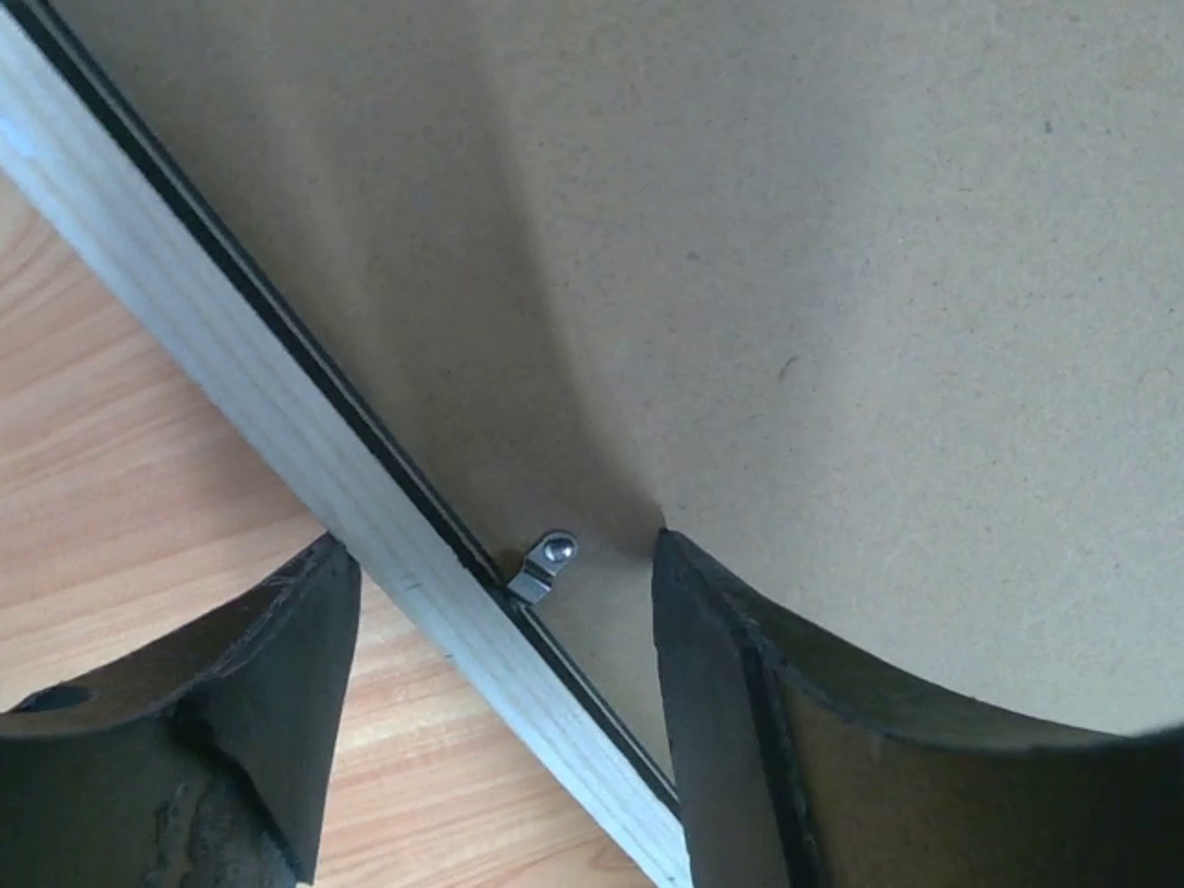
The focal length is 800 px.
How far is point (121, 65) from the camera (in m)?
0.109
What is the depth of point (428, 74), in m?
0.114
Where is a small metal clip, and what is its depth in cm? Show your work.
Pixel: (550, 554)
Edges: (520, 598), (567, 531)
Span in the image = √((567 − 520)² + (598 − 531)²) = 82 px
True span ≈ 1.6 cm
Depth = focal length × true span / span in the image = 800 × 1.6 / 82 = 15.6 cm
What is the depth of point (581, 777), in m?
0.165
